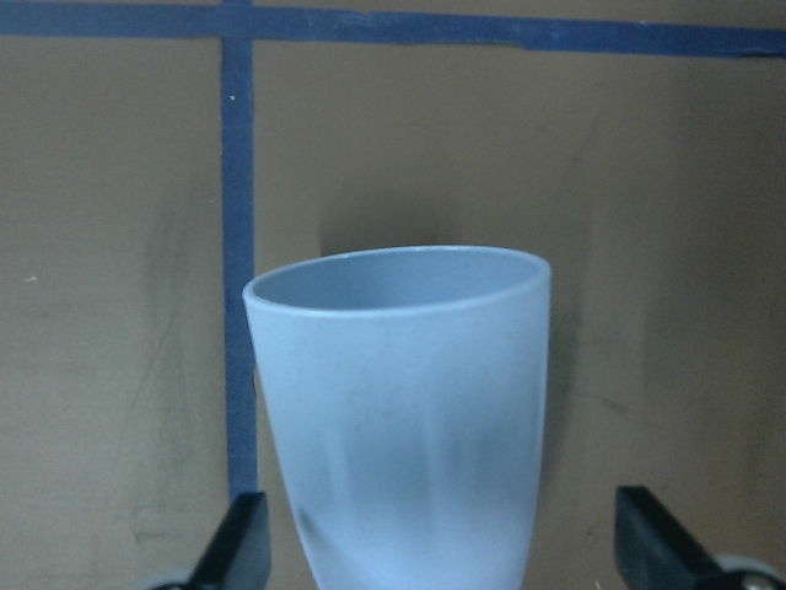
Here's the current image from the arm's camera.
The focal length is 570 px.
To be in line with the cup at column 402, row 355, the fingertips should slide 1 cm to the left.
